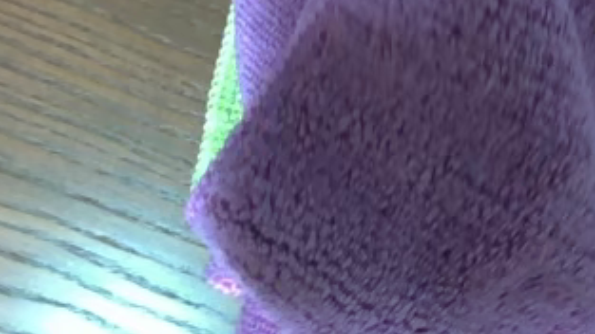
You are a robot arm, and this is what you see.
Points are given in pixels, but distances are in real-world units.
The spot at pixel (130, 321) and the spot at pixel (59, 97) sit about 7 cm from each other.
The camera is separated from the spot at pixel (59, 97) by 19 cm.
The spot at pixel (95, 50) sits 19 cm from the camera.
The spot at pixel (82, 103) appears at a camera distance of 19 cm.
